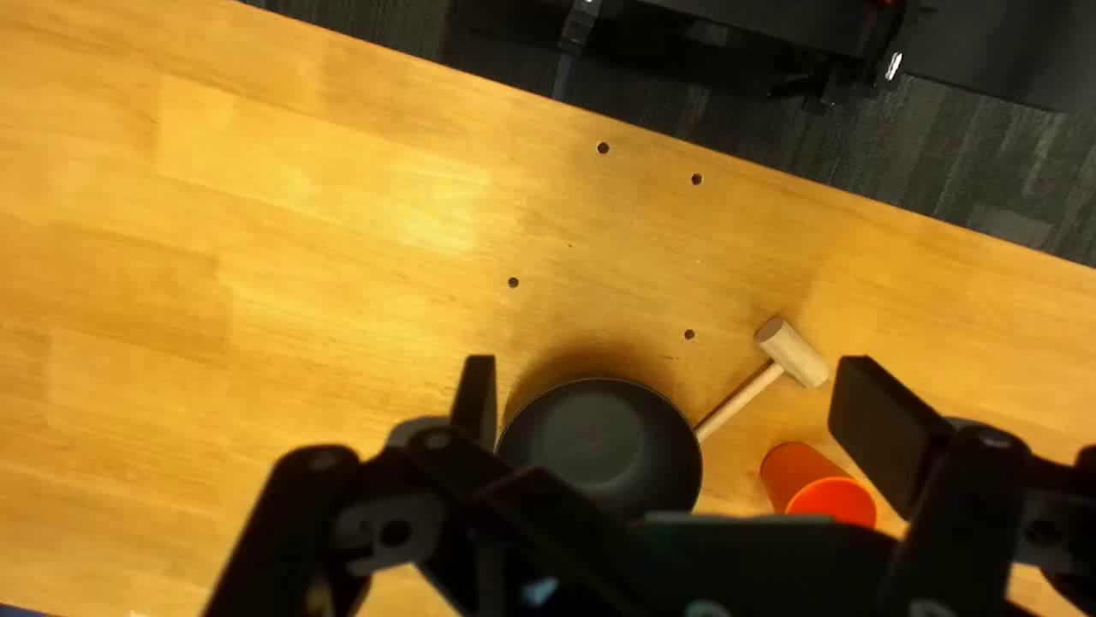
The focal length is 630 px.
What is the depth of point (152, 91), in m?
0.496
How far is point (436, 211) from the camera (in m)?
0.517
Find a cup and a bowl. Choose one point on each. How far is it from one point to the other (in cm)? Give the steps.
Cup: pixel (818, 488), depth ≈ 54.1 cm
Bowl: pixel (600, 437), depth ≈ 56.6 cm
Offset in the image plane ≈ 18.9 cm
Depth offset = 56.6 − 54.1 = 2.5 cm
Distance = √(offset in the image plane² + depth offset²) = √(18.9² + 2.5²) = 19.1 cm
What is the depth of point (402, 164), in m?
0.508
